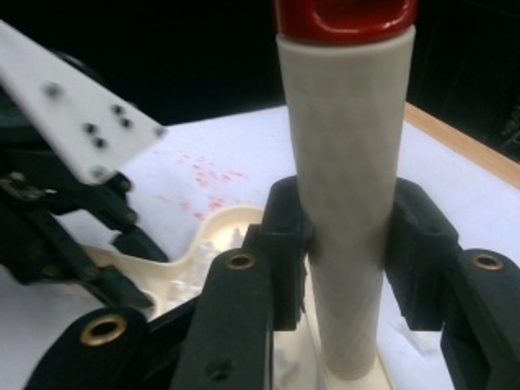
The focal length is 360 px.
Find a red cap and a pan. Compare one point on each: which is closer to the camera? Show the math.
Red cap: at (344, 17), depth ≈ 5.7 cm
Pan: at (220, 234), depth ≈ 29.1 cm
Compare the depths: 5.7 < 29.1
Closer: red cap
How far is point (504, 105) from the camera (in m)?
1.639
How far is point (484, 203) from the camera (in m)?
0.385
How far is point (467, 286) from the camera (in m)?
0.066
